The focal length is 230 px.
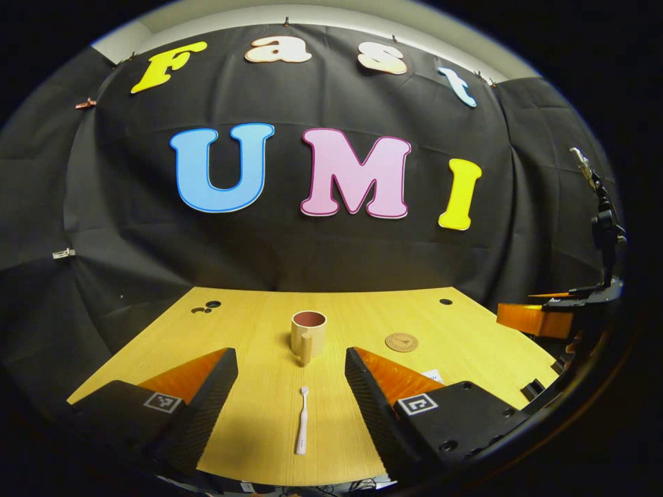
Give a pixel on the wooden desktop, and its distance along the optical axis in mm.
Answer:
(260,324), 541 mm

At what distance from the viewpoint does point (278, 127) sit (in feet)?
1.81

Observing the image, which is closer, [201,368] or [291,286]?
[201,368]

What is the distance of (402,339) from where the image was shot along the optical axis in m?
0.51

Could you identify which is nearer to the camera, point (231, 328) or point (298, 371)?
point (298, 371)

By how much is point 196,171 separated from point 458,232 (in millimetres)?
951

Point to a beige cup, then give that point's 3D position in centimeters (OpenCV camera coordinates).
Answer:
[309, 335], at (-3.8, 18.6, 38.8)

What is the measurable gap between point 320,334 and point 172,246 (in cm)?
56.7

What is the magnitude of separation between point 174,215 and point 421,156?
2.778 ft

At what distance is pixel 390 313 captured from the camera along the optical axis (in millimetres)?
667

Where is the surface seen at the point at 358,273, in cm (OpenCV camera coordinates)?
(9.5, 9.9, 76.8)

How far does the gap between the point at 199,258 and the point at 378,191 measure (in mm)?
636

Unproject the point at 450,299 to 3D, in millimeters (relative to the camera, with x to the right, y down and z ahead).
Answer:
(491, 223, 783)

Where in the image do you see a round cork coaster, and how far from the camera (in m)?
[400, 342], 0.501 m

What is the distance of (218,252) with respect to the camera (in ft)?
2.15

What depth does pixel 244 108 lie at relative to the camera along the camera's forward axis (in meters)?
0.51

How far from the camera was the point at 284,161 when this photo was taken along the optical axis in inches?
23.33

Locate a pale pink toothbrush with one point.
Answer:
(302, 421)

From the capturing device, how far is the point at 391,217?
69.9cm

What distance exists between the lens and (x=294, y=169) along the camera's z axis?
0.61 metres

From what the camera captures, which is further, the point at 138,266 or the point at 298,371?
the point at 138,266
